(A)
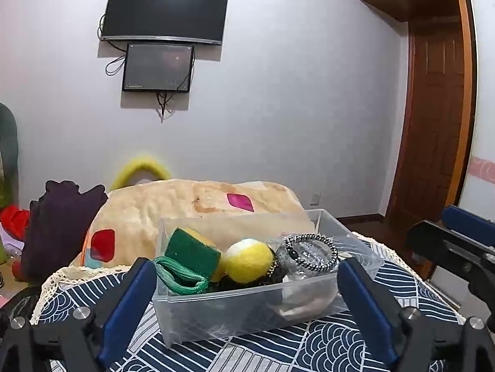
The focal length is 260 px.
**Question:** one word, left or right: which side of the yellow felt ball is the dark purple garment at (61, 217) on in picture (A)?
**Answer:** left

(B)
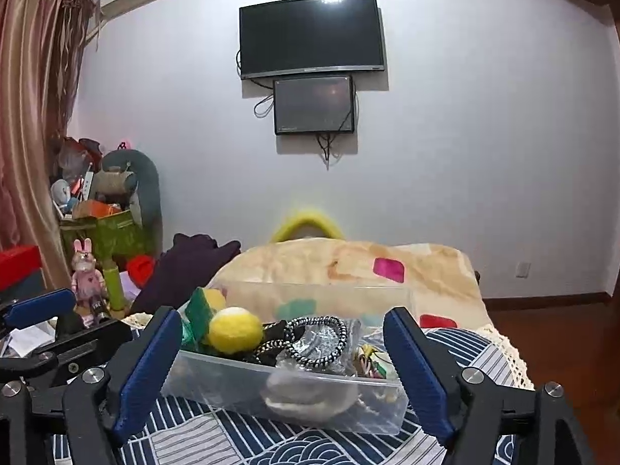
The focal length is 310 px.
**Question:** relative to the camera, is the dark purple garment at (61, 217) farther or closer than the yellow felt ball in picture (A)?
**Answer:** farther

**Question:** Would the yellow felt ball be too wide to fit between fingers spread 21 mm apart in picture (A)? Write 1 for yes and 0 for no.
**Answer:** 1

